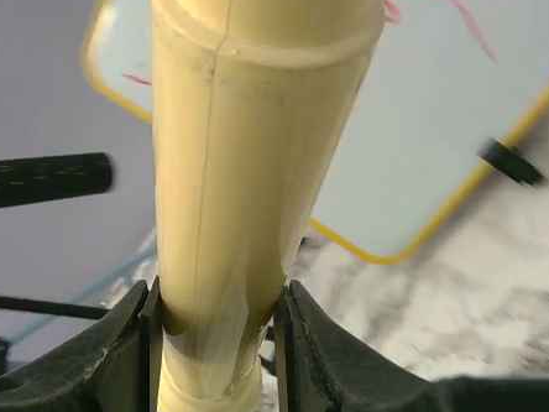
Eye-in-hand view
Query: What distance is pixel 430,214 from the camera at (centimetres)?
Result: About 33.6 cm.
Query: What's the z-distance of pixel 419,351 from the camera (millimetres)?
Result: I'd estimate 352 mm.
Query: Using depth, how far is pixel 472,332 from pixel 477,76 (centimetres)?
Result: Around 16.2 cm, point to point.
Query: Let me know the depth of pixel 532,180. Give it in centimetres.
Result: It's about 30.2 cm away.
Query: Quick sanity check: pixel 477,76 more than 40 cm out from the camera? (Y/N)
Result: N
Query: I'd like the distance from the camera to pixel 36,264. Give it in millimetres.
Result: The depth is 870 mm.
